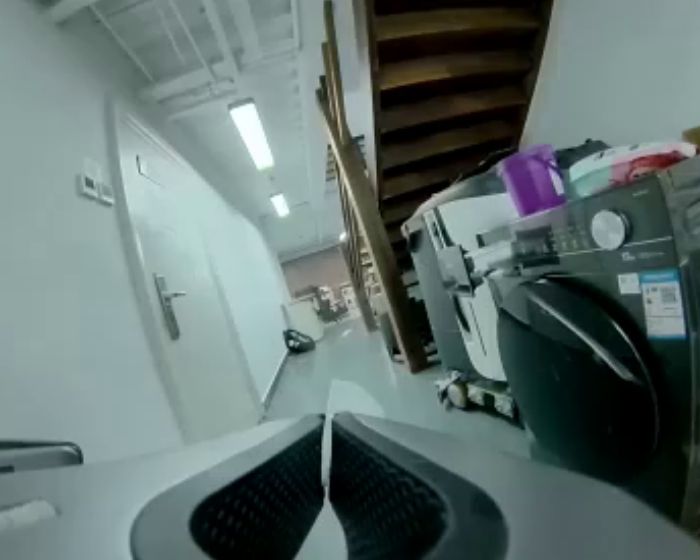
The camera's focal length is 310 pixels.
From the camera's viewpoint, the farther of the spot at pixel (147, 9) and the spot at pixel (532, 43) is the spot at pixel (532, 43).
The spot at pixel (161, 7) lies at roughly 1.130 meters from the camera.
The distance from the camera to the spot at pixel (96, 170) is 1.041 meters.
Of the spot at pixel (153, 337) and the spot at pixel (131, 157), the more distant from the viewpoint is the spot at pixel (131, 157).
